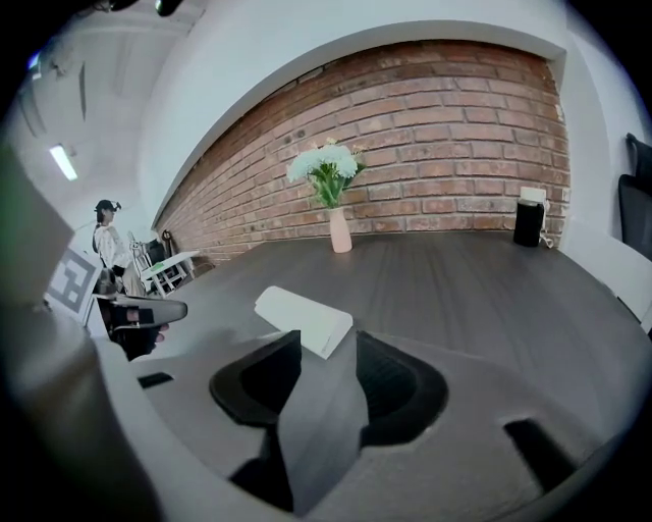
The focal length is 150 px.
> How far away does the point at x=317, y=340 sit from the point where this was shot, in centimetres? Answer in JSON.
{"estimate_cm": 15.9}
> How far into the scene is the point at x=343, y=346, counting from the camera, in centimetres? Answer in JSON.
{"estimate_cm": 17.0}
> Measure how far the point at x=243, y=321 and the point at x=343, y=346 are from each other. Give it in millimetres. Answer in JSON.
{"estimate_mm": 180}
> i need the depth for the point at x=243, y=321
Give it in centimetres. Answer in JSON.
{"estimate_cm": 24.0}
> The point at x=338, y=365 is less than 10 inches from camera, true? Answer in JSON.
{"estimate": true}
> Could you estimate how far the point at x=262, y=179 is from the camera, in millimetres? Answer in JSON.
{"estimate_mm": 683}
